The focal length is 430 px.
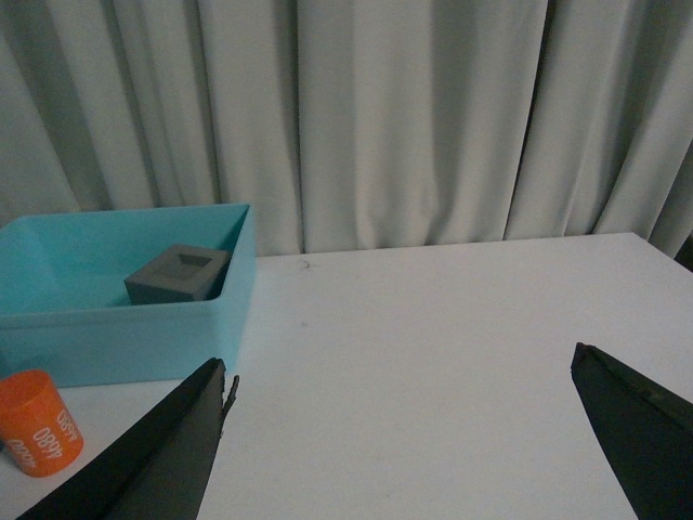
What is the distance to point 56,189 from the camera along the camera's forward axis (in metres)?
0.590

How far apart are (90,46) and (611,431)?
61.0 cm

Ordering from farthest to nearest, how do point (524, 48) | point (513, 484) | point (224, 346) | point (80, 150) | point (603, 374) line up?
point (80, 150), point (524, 48), point (224, 346), point (513, 484), point (603, 374)

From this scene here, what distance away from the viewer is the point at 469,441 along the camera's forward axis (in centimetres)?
38.6

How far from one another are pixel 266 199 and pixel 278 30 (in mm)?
220

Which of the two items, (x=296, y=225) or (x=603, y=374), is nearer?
(x=603, y=374)

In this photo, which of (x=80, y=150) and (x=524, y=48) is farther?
(x=80, y=150)

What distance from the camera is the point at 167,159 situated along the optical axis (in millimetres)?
578

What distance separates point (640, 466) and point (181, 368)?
1.440 feet

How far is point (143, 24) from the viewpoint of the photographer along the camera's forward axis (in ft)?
1.583

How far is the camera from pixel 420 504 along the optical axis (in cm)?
33.7

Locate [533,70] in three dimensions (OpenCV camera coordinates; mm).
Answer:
(239, -249, 548)

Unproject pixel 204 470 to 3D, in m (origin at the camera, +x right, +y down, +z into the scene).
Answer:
(-0.029, 0.042, 0.088)

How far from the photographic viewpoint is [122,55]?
0.527 m

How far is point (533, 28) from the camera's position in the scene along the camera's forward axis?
20.41 inches

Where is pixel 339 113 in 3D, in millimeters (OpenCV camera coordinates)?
(-10, -193, 546)

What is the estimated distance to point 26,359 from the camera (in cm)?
42.0

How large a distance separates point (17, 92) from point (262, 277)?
374 mm

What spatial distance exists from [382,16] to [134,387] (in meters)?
0.498

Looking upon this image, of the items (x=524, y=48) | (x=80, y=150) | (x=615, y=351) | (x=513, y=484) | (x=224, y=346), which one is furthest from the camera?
(x=80, y=150)

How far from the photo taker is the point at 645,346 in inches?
19.09

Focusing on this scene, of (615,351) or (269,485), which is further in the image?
(615,351)

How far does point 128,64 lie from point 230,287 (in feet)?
1.073
